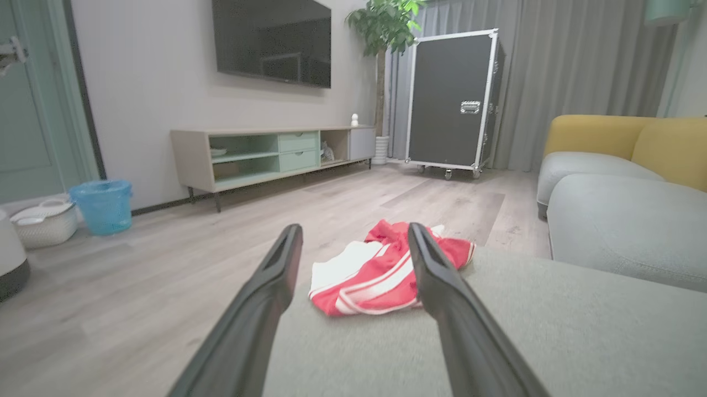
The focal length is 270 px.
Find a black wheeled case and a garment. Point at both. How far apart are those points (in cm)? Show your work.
Black wheeled case: pixel (453, 99), depth ~ 244.9 cm
Garment: pixel (381, 270), depth ~ 37.4 cm
Difference across the image ~ 140.5 cm
Depth difference = 244.9 - 37.4 = 207.5 cm
Total distance = sqrt(difference across the image**2 + depth difference**2) = sqrt(140.5**2 + 207.5**2) = 250.6 cm
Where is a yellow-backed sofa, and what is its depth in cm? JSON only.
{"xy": [624, 144], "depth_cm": 207.0}
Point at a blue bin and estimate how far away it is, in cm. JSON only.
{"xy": [102, 205], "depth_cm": 130.8}
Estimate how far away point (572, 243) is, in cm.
76.9
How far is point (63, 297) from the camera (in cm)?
89.7
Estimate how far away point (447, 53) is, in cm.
236.3
